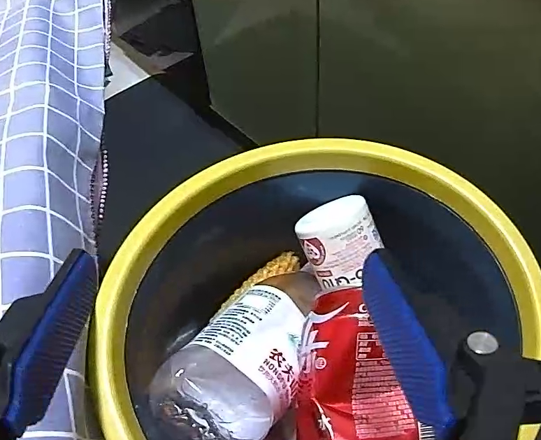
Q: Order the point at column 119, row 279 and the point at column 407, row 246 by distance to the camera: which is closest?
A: point at column 119, row 279
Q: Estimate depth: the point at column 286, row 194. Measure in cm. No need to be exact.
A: 28
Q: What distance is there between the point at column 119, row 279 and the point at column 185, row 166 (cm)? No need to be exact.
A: 98
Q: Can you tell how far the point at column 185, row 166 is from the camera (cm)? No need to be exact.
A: 116
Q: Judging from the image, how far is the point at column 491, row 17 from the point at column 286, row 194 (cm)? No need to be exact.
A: 34
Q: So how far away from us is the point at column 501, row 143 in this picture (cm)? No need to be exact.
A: 50
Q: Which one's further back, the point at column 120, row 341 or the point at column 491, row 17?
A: point at column 491, row 17
